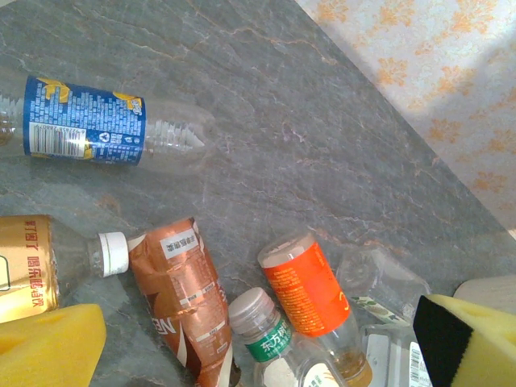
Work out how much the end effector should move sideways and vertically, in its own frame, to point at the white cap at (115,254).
You'd move 9.7 cm to the left and 5.9 cm down.
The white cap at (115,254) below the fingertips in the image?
No.
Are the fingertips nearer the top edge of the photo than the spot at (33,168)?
No.
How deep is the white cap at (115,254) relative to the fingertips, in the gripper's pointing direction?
Looks like 10.6 cm.
